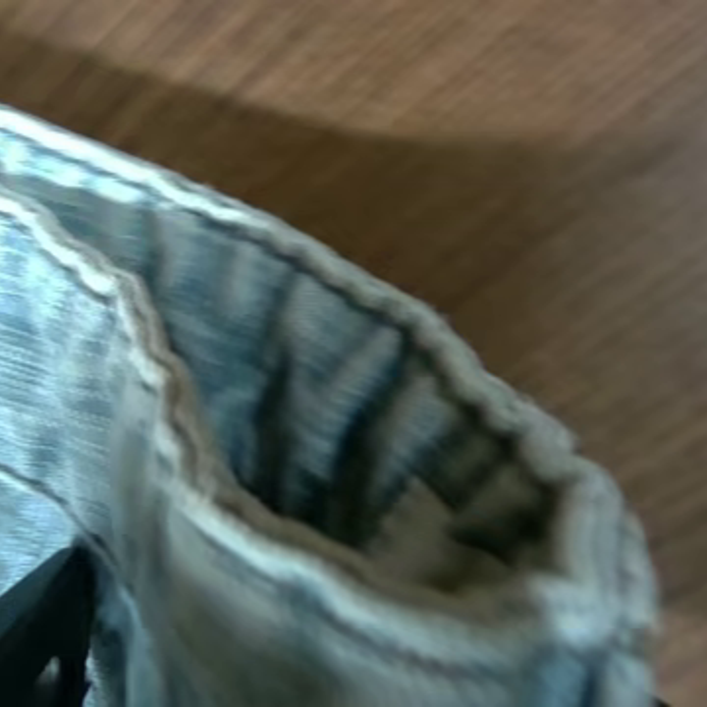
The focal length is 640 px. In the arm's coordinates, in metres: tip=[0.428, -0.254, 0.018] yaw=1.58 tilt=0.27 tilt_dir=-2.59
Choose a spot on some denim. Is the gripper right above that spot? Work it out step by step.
Denim: pixel (287, 433)
Going straight down, the gripper lands at: (261, 580)
Offset right in the picture ≈ 0.003 m
Offset up in the picture ≈ 0.020 m
Picture right, in the arm's axes = (cos(yaw), sin(yaw)) = (cos(1.58), sin(1.58)) = (-0.009, 1.000)
Picture up, in the arm's axes = (-sin(yaw), cos(yaw)) = (-1.000, -0.009)
Move = offset right × picture right + offset up × picture up = 0.003 × (-0.009, 1.000) + 0.020 × (-1.000, -0.009) = (-0.020, 0.003) m
New position = tip + move = (0.428, -0.254) + (-0.020, 0.003) = (0.408, -0.251) m
Distance to move = √((-0.020)² + 0.003²) = 0.02022 m
Lined up (within 0.02 m)? 0.02022 ≥ 0.02, so no
